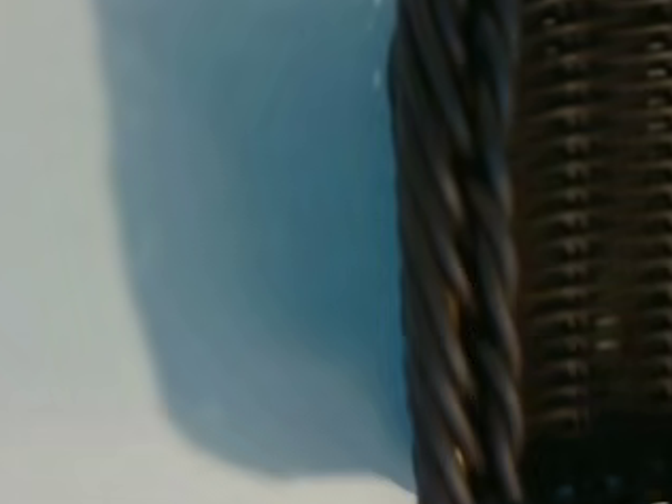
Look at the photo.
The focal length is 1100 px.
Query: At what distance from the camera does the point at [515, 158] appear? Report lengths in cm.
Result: 24.1
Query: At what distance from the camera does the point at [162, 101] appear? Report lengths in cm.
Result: 22.7
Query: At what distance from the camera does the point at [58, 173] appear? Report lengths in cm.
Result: 22.6
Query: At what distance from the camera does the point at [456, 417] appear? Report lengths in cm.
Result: 16.6
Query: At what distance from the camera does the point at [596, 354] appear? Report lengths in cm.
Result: 26.3
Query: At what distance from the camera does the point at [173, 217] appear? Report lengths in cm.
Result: 23.7
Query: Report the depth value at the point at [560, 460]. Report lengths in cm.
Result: 27.0
